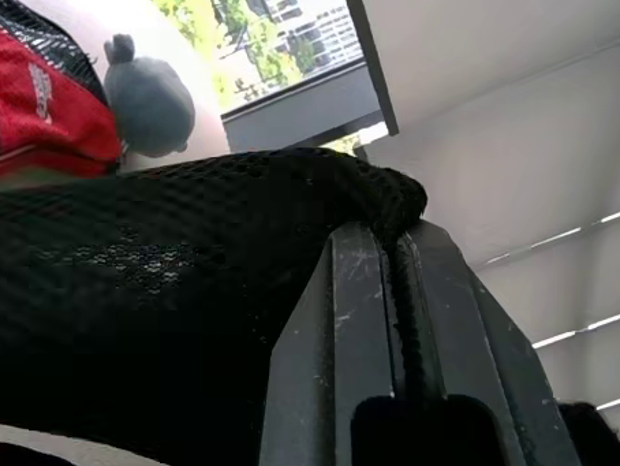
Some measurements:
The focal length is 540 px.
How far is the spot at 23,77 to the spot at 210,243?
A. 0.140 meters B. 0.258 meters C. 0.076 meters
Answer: B
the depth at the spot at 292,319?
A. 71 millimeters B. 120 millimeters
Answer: A
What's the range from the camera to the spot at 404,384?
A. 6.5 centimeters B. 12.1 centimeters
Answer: A
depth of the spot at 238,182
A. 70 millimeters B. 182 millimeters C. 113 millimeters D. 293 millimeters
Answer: C
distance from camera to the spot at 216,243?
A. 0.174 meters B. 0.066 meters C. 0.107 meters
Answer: C
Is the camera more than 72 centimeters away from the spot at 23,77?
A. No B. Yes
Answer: A
